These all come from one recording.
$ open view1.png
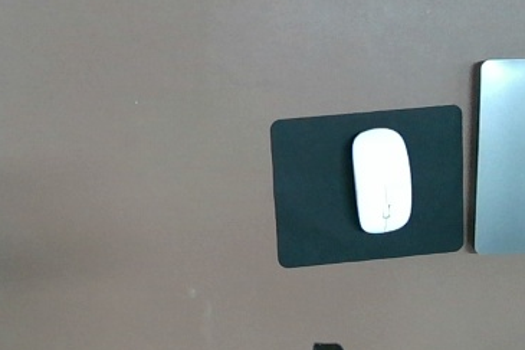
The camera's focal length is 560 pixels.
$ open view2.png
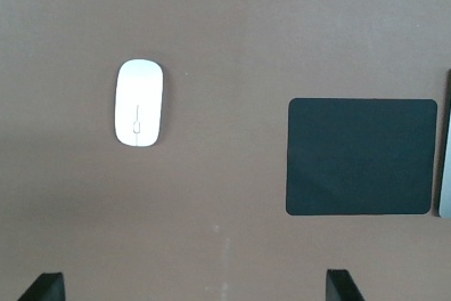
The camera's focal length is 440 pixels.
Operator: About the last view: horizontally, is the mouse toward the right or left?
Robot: left
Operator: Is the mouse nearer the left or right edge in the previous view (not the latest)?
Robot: right
